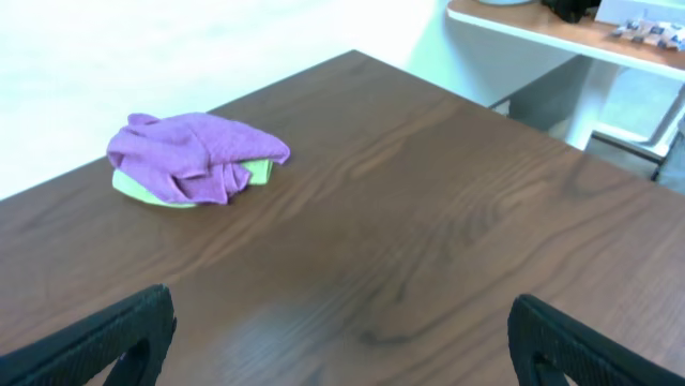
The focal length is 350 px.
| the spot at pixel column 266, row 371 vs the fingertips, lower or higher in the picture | lower |
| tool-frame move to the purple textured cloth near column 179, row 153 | left by 20.5 cm / down by 6.8 cm / forward by 34.5 cm |
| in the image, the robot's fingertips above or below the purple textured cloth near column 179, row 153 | below |
